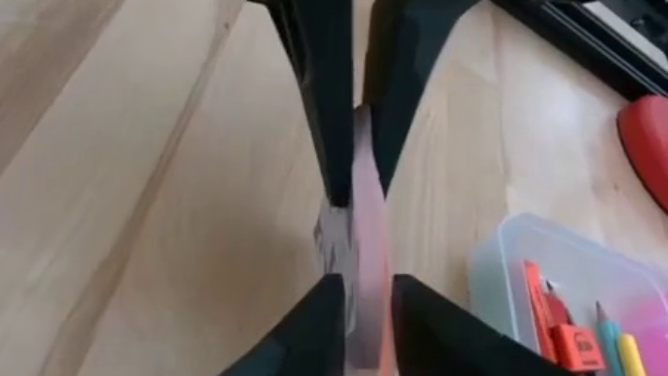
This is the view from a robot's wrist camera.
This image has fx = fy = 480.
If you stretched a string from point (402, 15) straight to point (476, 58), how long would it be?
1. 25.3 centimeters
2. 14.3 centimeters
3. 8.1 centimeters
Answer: 1
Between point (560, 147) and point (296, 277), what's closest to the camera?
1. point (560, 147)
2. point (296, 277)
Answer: 2
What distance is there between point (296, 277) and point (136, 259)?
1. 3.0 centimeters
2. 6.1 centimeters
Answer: 2
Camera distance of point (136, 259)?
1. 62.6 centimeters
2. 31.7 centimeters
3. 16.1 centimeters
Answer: 3
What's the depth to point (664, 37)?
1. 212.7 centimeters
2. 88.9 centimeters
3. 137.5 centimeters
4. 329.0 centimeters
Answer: 4
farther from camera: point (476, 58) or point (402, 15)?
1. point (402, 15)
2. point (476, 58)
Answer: 2
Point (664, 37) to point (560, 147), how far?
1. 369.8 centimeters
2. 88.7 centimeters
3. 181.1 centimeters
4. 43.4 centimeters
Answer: 1
